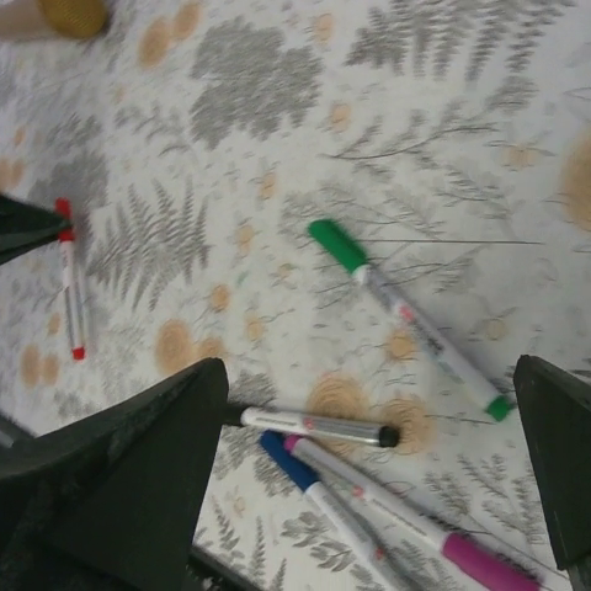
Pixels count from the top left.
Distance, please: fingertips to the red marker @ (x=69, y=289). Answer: 0.380 m.
